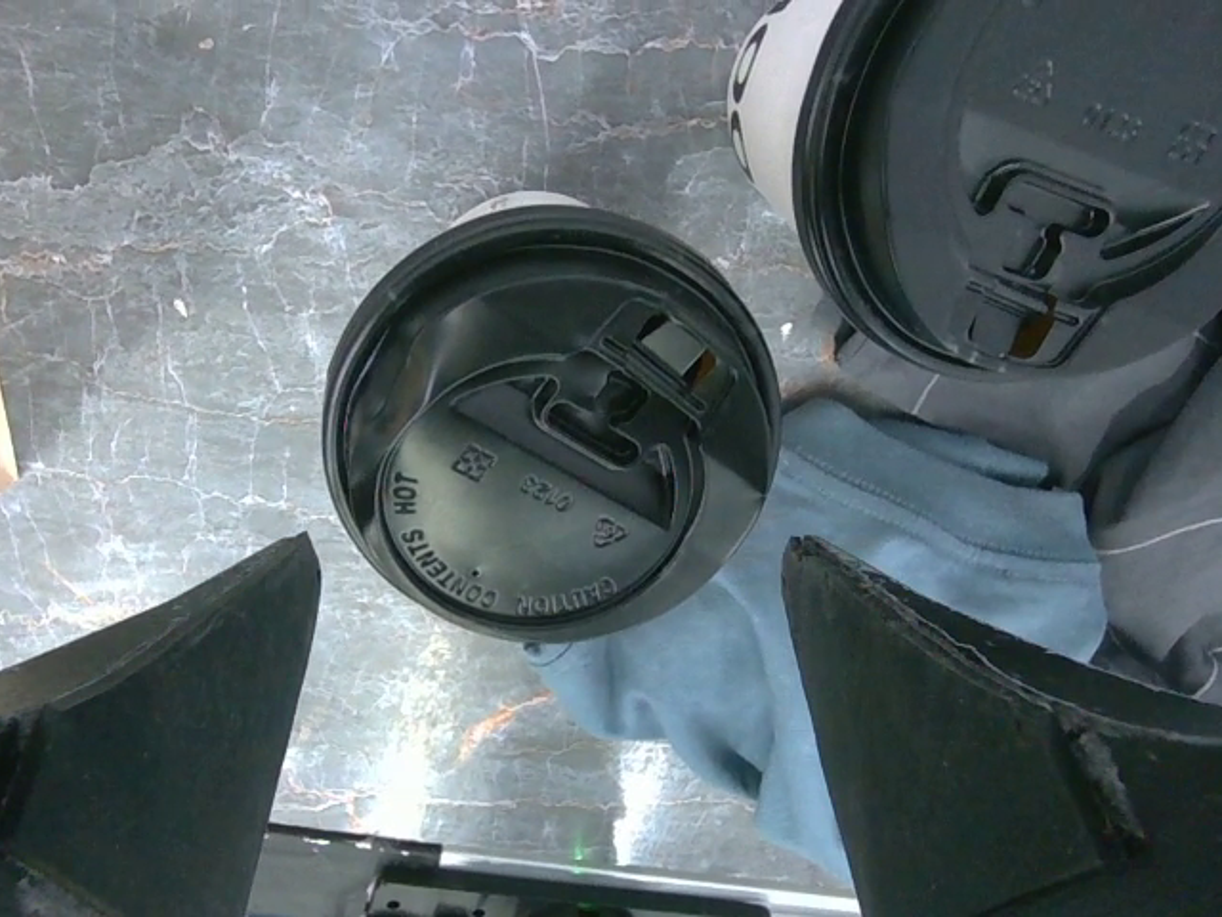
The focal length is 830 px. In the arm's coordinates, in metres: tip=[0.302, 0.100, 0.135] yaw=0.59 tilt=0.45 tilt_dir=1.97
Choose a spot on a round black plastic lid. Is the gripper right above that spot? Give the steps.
Round black plastic lid: at (552, 396)
Spot straight below the gripper: (544, 531)
Error right in the picture ≈ 0.002 m
Error up in the picture ≈ 0.028 m
Picture right, in the arm's axes = (cos(yaw), sin(yaw)) = (cos(0.59), sin(0.59)) = (0.831, 0.556)
Picture up, in the arm's axes = (-sin(yaw), cos(yaw)) = (-0.556, 0.831)
Move = error right × picture right + error up × picture up = 0.002 × (0.831, 0.556) + 0.028 × (-0.556, 0.831) = (-0.014, 0.024) m
Goal = tip + move = (0.302, 0.100) + (-0.014, 0.024) = (0.288, 0.124) m
Length of the move = √((-0.014)² + 0.024²) = 0.028 m
Lined up (within 0.02 m)? 0.028 ≥ 0.02, so no
